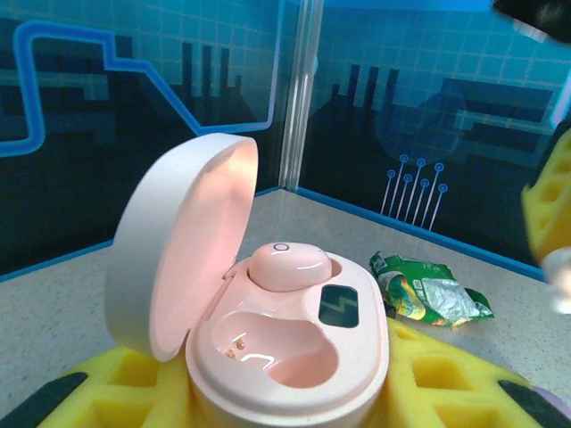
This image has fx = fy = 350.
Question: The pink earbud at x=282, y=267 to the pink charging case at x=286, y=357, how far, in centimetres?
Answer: Approx. 2.3 centimetres.

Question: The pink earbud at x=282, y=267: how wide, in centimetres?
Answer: Approx. 2.1 centimetres.

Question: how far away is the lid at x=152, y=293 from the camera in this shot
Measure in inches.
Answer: Approx. 2.0 inches.

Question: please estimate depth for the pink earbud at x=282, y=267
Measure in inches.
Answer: Approx. 3.3 inches.

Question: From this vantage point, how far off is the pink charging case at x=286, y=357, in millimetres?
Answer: Approx. 68 millimetres.

